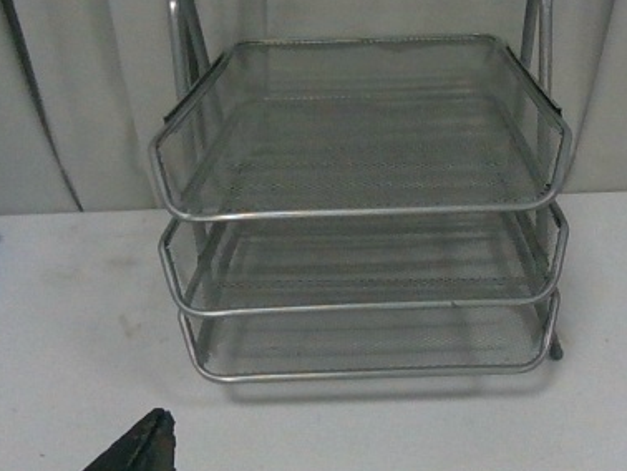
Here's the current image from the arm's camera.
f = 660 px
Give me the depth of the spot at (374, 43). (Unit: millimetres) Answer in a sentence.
Seen from the camera, the spot at (374, 43) lies at a depth of 674 millimetres.
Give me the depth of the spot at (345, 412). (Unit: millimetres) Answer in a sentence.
Seen from the camera, the spot at (345, 412) lies at a depth of 473 millimetres.
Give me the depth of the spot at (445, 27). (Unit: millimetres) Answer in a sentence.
Seen from the camera, the spot at (445, 27) lies at a depth of 663 millimetres.
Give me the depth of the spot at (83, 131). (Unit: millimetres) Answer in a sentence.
Seen from the camera, the spot at (83, 131) lies at a depth of 736 millimetres.
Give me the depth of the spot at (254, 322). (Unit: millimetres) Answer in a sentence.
Seen from the camera, the spot at (254, 322) lies at a depth of 573 millimetres.
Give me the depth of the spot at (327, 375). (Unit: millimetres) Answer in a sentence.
Seen from the camera, the spot at (327, 375) lies at a depth of 472 millimetres.
